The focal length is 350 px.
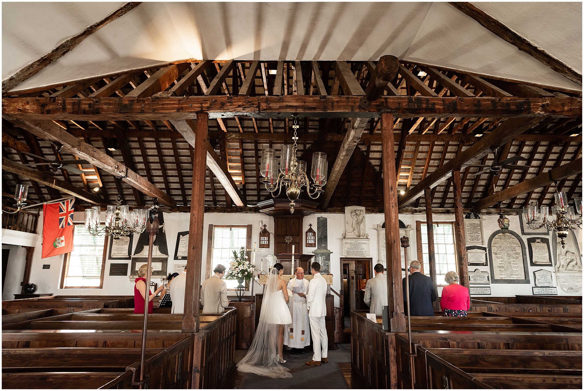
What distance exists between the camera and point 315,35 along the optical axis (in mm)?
4727

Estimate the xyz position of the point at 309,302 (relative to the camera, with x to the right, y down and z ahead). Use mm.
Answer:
(305, 1894, 6137)

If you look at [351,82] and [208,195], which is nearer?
[351,82]

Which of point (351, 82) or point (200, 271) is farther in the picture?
point (351, 82)

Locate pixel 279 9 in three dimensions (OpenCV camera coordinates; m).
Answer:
(-0.15, -2.25, 4.17)

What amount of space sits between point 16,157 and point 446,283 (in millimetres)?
13883

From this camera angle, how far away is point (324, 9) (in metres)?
4.15

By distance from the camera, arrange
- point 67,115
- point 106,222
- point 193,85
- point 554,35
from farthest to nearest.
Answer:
point 193,85
point 106,222
point 67,115
point 554,35

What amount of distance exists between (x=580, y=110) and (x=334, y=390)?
480 centimetres

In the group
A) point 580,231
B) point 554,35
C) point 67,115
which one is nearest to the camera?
point 554,35

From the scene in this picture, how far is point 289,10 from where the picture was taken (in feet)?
13.7

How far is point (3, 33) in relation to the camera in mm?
3480

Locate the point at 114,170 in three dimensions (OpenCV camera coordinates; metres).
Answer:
(-3.37, -0.47, 6.54)

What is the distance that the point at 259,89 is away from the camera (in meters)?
9.14

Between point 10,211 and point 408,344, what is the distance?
12930mm

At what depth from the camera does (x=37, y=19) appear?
11.5 feet

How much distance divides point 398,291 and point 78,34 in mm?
4586

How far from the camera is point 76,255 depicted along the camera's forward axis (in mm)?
11211

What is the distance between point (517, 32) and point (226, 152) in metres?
7.68

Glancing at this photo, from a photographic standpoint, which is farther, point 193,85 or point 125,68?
point 193,85

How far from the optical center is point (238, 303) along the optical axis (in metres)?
7.78

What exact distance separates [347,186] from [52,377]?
938 cm

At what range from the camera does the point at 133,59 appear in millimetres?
4711
